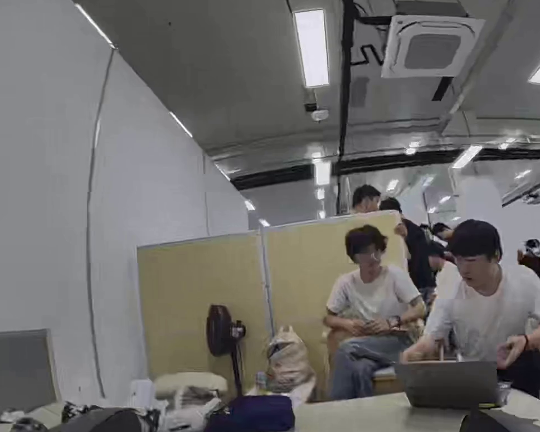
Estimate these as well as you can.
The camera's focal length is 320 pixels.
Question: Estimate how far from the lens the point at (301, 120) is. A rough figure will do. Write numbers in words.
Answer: twenty-four feet

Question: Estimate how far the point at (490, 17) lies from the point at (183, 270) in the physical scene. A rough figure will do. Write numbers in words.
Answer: eighteen feet

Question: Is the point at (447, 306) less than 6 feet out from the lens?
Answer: yes

